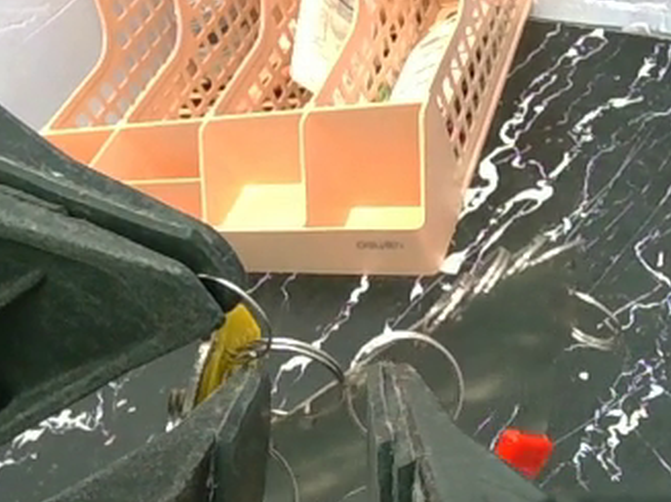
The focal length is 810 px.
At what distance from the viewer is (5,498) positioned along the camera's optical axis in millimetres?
500

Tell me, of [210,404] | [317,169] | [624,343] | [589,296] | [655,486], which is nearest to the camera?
[210,404]

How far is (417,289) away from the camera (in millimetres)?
502

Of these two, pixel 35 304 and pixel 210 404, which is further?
pixel 35 304

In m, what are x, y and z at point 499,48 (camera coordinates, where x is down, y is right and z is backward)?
(-0.154, 0.125, -0.618)

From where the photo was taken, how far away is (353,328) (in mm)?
498

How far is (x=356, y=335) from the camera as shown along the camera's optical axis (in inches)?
19.41

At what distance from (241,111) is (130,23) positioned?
7.03 inches

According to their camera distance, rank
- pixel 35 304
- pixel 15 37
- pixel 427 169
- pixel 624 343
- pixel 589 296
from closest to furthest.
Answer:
pixel 35 304 → pixel 624 343 → pixel 589 296 → pixel 427 169 → pixel 15 37

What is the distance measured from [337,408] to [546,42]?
35.8 centimetres

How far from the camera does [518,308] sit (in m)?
0.46

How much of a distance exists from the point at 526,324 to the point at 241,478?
0.36m

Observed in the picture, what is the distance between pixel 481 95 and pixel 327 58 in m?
0.12

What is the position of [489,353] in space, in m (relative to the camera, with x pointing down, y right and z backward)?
(0.057, 0.086, -0.446)

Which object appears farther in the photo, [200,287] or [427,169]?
[427,169]

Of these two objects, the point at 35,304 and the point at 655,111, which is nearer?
the point at 35,304

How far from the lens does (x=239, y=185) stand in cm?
58.0

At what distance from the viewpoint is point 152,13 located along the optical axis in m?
0.72

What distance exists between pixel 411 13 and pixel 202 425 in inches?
23.94

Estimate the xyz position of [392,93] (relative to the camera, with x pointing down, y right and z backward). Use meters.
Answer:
(-0.121, 0.045, -0.625)

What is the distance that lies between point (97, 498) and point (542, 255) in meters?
0.43

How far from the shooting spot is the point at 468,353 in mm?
447

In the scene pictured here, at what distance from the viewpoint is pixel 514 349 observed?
1.454 feet
